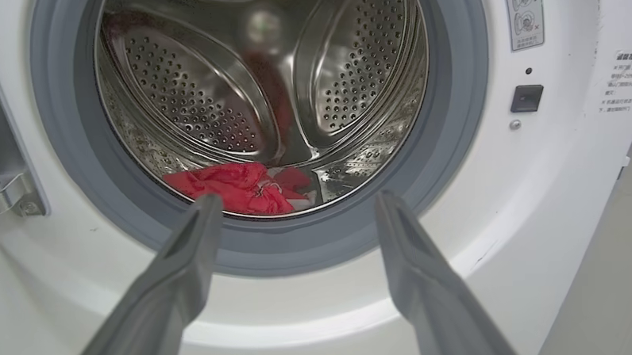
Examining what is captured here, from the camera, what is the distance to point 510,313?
1.375 feet

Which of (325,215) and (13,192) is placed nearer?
(13,192)

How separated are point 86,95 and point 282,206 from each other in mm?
248

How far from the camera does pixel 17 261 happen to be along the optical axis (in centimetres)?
32.0

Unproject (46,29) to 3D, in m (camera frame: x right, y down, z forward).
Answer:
(-0.179, -0.099, 0.251)

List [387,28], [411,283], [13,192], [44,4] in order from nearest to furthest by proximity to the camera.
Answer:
1. [411,283]
2. [44,4]
3. [13,192]
4. [387,28]

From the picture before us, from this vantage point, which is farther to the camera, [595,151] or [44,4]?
[595,151]

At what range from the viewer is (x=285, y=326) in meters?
0.411

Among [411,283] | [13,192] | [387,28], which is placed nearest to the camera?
[411,283]

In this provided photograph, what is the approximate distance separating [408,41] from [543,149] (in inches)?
15.76

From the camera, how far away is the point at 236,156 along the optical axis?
73.2 cm

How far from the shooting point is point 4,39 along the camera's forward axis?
25.2 centimetres

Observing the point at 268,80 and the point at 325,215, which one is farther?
the point at 268,80

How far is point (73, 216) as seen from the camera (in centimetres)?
32.5

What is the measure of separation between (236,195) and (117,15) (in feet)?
1.229

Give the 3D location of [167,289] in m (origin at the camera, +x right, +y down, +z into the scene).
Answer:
(-0.030, 0.023, 0.078)

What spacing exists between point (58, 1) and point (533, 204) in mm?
396

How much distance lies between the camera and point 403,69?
0.685 m

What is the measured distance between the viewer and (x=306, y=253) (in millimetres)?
373

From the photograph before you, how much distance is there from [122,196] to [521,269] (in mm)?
375

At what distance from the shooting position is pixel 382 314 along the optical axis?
40.3 cm

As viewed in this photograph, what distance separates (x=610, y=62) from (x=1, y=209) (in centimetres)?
45.9

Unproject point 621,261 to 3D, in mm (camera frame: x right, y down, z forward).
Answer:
(636, 177, 811)
